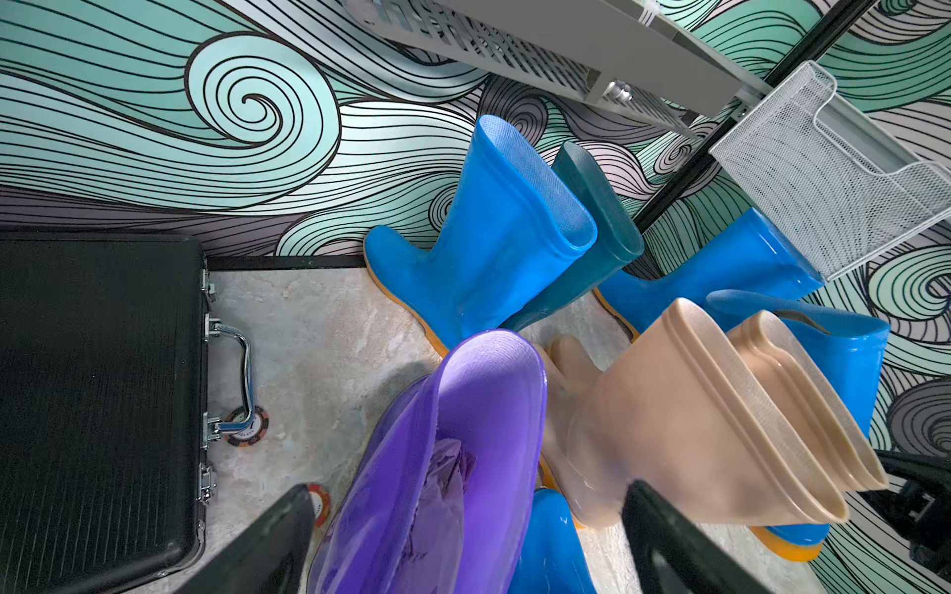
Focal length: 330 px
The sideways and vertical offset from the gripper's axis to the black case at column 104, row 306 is 329 millimetres to the left and 49 millimetres down.
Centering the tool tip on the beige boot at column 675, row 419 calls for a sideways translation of 176 millimetres to the right.
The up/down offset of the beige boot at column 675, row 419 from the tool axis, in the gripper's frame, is 123 millimetres down.
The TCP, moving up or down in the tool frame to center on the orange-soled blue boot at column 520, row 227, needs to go 8 millimetres up.
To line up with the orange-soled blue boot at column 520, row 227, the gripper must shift right.
